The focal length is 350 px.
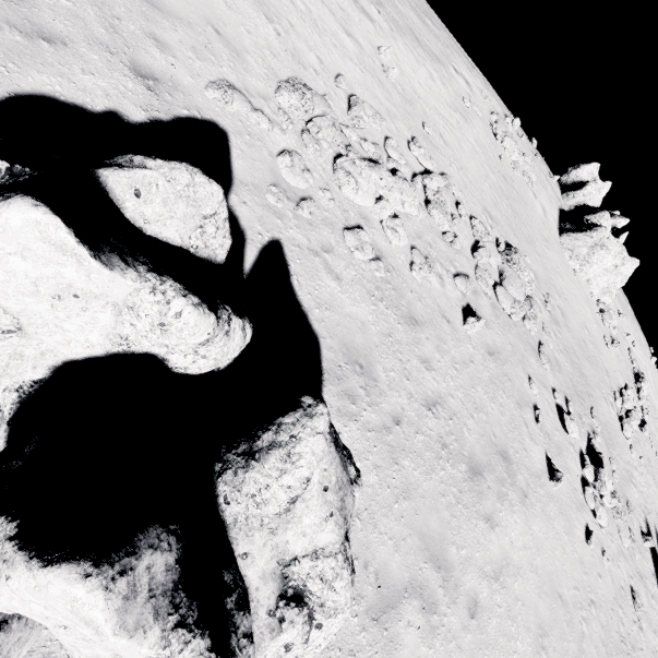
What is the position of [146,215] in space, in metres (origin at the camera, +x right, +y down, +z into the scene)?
(-1.79, -1.12, 3.40)

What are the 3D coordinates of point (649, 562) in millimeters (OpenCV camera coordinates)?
(14893, 10839, 16524)

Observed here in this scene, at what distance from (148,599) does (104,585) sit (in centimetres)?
48

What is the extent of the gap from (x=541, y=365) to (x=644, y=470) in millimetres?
13620

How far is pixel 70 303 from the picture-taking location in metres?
2.88

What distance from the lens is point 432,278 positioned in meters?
10.9

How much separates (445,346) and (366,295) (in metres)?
3.19

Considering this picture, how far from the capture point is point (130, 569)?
7.19 feet

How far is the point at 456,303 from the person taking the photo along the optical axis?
11.3 m

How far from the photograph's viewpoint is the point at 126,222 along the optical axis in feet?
10.8

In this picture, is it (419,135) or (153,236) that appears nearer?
(153,236)

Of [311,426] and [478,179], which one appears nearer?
[311,426]

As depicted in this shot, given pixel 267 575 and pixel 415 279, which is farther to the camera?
pixel 415 279

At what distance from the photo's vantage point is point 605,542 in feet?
44.2

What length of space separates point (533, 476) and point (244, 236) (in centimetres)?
1117

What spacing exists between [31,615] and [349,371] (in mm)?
5653

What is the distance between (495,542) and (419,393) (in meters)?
4.16

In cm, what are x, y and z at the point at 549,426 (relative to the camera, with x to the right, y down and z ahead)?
(817, 360, 1310)

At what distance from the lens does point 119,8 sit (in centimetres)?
660

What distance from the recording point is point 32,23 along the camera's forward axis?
17.6 feet

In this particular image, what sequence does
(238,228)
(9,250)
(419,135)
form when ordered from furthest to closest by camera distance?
(419,135) → (238,228) → (9,250)

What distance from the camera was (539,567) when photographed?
9732mm

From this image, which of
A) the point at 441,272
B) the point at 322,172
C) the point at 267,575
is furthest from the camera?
the point at 441,272
